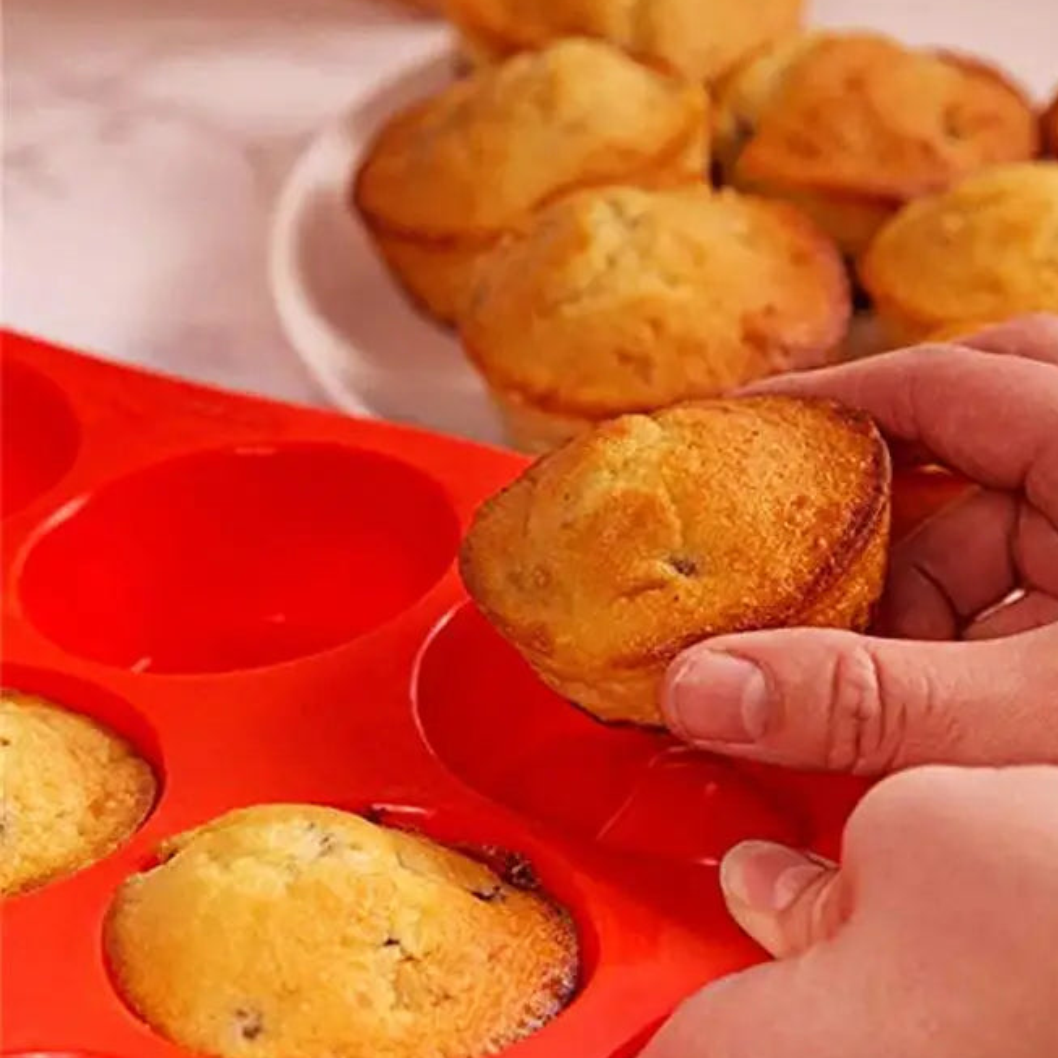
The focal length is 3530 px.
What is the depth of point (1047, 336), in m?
0.553
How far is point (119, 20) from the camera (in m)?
0.798
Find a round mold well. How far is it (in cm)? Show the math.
Location: (436, 830)
Edge pixels: (106, 971), (577, 878)
Span in pixels = sqrt((577 - 106)**2 + (971 - 878)**2) = 480 px
Real span ~ 6.9 cm
Distance from the camera = focal length * real span / span in pixels = 3530 * 6.9 / 480 = 50.7 cm
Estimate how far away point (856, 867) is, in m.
0.470
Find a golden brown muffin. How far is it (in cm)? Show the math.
Location: (334, 947)
Edge pixels: (107, 927), (574, 969)
Span in pixels = sqrt((574 - 107)**2 + (969 - 927)**2) = 469 px
Real span ~ 6.4 cm
Distance from the camera = focal length * real span / span in pixels = 3530 * 6.4 / 469 = 48.2 cm
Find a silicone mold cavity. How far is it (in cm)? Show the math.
Location: (237, 558)
Edge pixels: (23, 597), (454, 522)
Span in pixels = sqrt((454 - 23)**2 + (597 - 522)**2) = 437 px
Real span ~ 7.3 cm
Distance from the camera = focal length * real span / span in pixels = 3530 * 7.3 / 437 = 59.0 cm
